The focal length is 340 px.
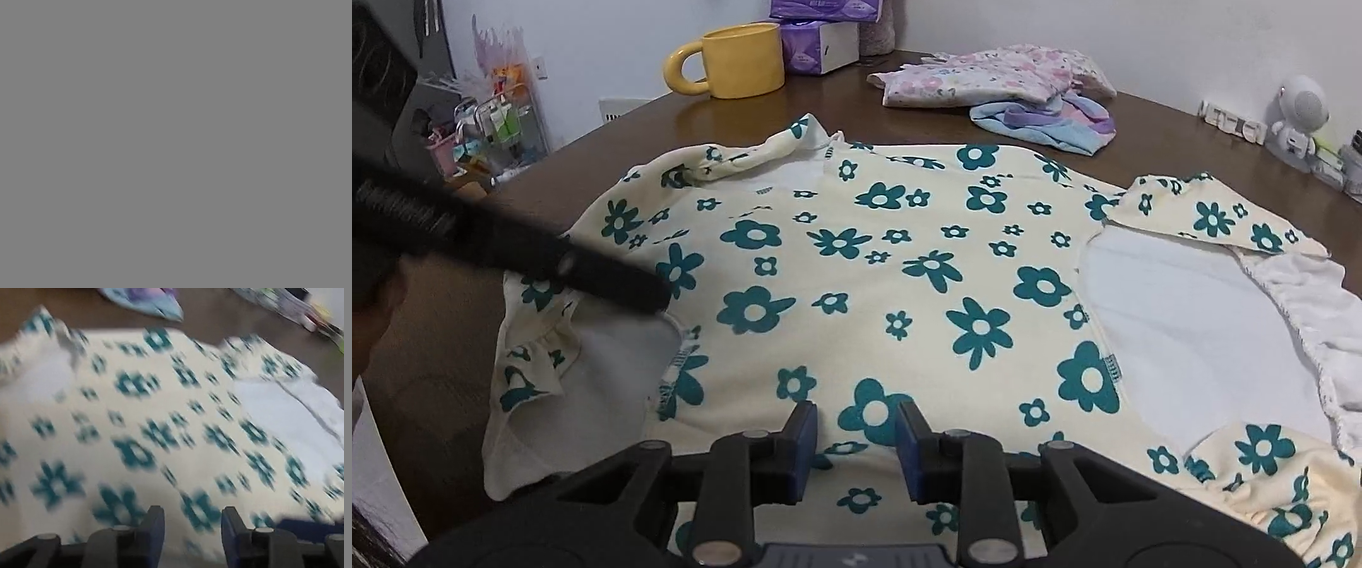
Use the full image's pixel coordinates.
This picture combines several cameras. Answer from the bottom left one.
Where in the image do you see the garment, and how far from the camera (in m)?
[103, 432], 0.219 m

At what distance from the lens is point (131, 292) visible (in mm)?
418

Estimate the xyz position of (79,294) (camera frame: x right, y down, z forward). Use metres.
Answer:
(-0.115, -0.163, 0.386)

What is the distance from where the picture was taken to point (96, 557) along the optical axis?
84 millimetres

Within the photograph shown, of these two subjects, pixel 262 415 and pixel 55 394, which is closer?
pixel 55 394

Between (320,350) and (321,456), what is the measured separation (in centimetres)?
51.0

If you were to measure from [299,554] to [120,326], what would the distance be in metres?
0.340

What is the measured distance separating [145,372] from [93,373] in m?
0.055

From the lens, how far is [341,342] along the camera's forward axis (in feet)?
3.148

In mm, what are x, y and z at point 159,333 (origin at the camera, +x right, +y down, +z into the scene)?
(-14, -101, 357)

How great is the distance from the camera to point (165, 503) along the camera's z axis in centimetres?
20.6

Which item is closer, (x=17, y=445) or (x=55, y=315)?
(x=17, y=445)

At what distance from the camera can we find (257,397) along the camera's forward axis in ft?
1.290

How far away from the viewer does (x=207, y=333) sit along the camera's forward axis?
48.3 cm

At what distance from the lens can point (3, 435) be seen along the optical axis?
0.183 m

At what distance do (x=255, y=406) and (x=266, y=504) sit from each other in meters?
0.152

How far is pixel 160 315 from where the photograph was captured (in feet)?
1.440
